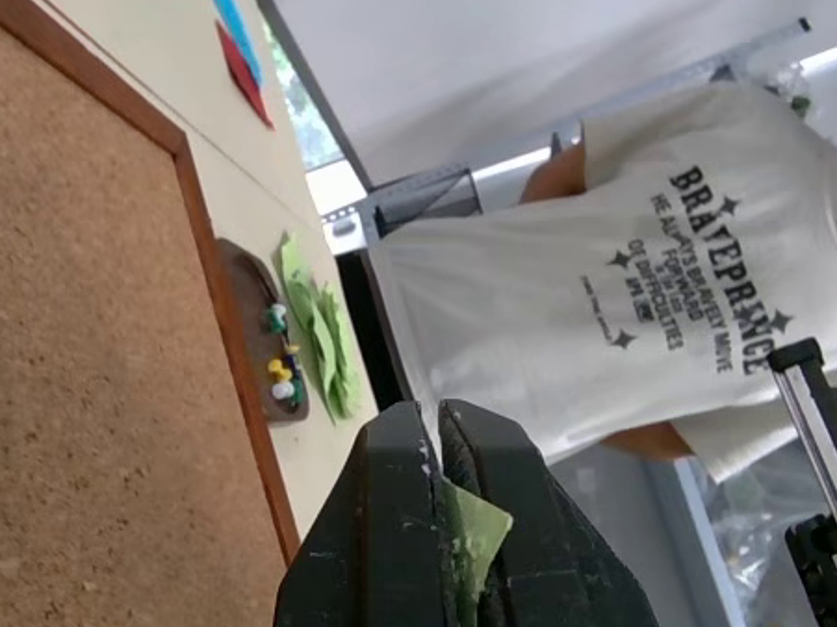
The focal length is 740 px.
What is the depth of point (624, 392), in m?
0.890
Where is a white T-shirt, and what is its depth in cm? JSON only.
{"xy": [624, 305], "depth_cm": 87.8}
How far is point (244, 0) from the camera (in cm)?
65.3
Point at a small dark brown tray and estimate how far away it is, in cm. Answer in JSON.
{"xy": [253, 286], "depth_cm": 37.2}
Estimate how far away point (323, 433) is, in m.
0.450
